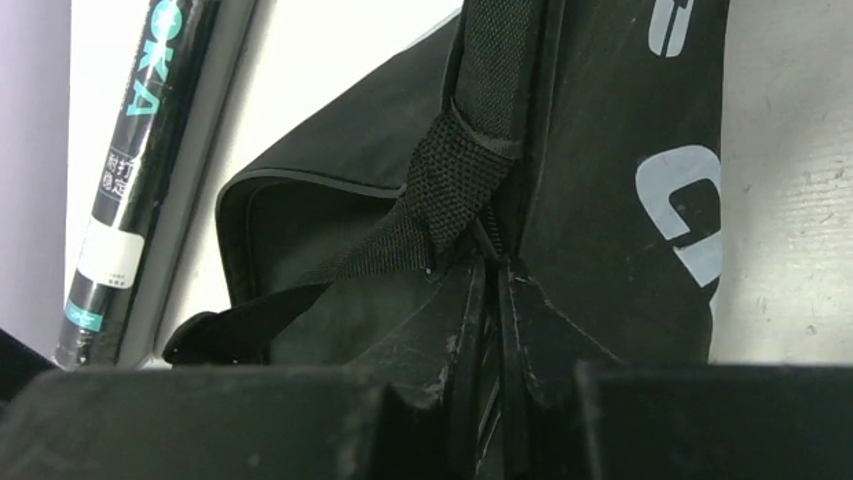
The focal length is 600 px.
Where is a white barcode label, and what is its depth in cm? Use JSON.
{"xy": [110, 251], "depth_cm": 43.8}
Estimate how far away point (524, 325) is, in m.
0.097
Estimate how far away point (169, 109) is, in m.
0.424
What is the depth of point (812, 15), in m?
0.254
